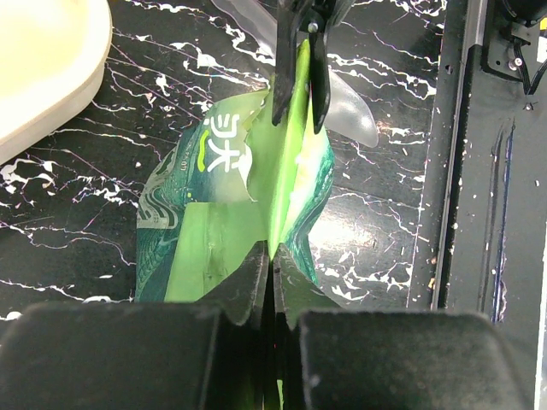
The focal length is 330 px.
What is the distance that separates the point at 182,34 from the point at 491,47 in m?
0.354

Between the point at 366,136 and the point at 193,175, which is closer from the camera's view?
the point at 193,175

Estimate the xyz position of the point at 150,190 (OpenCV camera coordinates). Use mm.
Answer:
(-83, -12, 224)

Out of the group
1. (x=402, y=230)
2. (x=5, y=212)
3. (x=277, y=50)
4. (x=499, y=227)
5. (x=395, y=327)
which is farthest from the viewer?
(x=499, y=227)

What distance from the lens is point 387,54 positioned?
0.371 metres

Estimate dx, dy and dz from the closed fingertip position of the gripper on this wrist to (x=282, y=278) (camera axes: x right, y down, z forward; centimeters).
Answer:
(0.4, 0.2, -4.8)

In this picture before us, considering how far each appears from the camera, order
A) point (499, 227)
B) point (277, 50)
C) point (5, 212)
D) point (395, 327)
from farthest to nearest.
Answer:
point (499, 227), point (5, 212), point (277, 50), point (395, 327)

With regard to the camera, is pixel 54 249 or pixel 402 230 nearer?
pixel 54 249

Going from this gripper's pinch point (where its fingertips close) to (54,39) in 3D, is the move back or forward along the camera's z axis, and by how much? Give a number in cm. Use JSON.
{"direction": "forward", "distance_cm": 5.9}

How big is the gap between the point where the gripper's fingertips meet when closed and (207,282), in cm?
3.7

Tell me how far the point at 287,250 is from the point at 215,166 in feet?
0.213

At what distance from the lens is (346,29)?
36.4 centimetres

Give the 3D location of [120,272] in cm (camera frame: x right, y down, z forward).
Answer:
(-13.4, 5.7, 28.9)

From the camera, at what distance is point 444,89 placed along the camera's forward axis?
40.4 cm

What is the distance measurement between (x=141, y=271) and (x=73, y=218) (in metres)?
0.116

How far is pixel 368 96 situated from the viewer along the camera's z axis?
1.182 ft

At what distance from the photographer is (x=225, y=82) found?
0.328 m

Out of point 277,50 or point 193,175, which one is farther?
point 193,175

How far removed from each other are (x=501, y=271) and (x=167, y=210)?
36.3 centimetres

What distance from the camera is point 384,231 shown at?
0.347 meters

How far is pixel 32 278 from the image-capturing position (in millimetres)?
274

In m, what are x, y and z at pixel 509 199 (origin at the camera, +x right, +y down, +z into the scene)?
(0.271, -0.010, 0.380)

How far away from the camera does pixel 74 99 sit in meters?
0.256

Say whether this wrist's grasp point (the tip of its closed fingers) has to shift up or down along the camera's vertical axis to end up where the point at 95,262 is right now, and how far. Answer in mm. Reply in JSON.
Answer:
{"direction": "down", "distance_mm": 28}

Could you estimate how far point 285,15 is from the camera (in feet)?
0.457

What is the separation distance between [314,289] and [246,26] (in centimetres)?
32.2

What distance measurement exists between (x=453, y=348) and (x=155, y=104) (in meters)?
0.327
